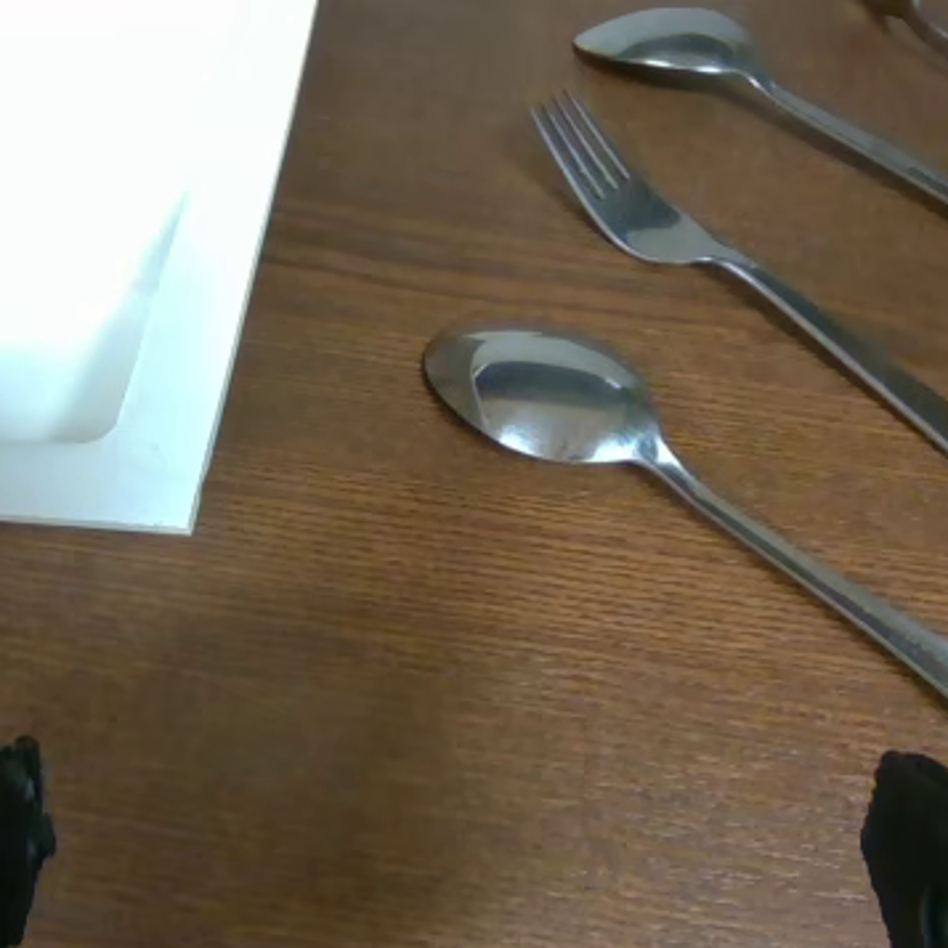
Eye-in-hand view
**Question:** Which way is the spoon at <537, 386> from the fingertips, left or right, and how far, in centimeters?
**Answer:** right: 2.3 cm

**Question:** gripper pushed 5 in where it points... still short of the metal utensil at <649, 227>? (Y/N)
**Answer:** Y

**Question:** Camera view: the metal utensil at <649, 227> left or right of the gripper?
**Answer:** right

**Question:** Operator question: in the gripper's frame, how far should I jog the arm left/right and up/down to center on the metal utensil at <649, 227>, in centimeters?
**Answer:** right: 6.1 cm / up: 3.0 cm

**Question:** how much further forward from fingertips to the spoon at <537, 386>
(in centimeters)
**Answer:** 14.8 cm

